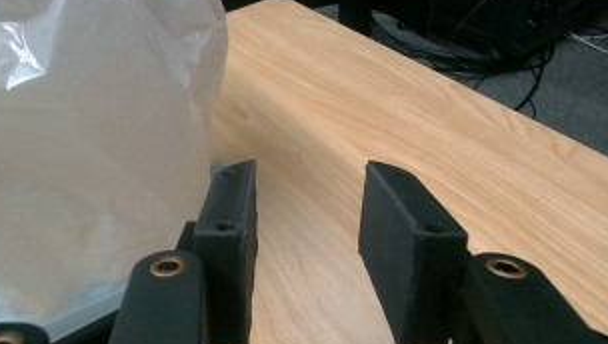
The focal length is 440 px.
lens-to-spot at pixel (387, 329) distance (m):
0.26
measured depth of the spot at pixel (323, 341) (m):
0.25
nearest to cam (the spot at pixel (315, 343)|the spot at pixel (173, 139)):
spot at pixel (173, 139)
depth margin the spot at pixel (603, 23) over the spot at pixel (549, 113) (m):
0.39
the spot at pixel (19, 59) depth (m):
0.11
